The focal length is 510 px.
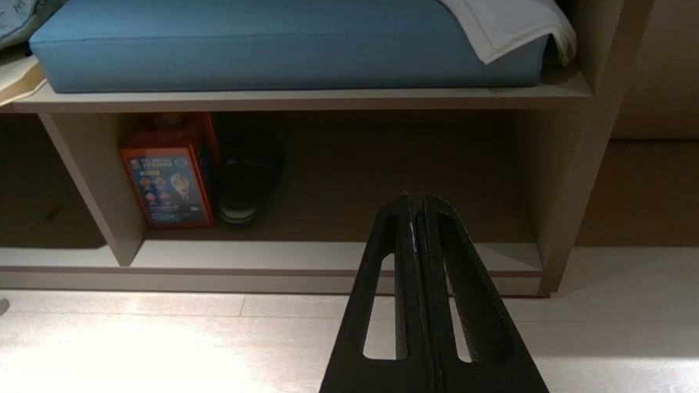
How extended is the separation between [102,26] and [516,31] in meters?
0.560

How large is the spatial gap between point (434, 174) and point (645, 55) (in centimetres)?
54.6

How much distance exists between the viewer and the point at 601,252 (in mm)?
1010

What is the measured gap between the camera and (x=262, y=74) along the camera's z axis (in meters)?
0.726

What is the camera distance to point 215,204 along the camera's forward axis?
1.029 metres

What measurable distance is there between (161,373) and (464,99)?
0.679 meters

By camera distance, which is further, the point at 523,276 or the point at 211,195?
the point at 211,195

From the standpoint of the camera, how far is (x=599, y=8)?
0.674 meters

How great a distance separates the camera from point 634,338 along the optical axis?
0.858m

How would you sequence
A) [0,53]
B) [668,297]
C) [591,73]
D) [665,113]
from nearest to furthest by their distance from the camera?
[591,73] → [0,53] → [668,297] → [665,113]

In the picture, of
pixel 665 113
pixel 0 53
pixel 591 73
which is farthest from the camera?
pixel 665 113

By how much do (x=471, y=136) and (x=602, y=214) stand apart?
1.126 feet

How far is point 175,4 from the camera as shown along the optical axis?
2.489ft

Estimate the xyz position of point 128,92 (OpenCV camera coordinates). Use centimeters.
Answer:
(-31.9, -14.9, 75.7)

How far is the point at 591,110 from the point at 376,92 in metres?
0.298

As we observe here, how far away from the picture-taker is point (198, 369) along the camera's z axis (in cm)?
87.7

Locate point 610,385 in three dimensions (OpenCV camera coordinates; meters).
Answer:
(0.432, 0.312, 0.798)

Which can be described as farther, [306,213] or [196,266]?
[306,213]

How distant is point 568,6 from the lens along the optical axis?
2.572ft

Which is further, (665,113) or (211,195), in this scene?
(665,113)

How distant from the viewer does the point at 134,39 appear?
713 mm

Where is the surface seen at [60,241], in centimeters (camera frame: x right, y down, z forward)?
(-58.2, 9.3, 104.0)

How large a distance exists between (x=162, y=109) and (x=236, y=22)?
16.7 cm
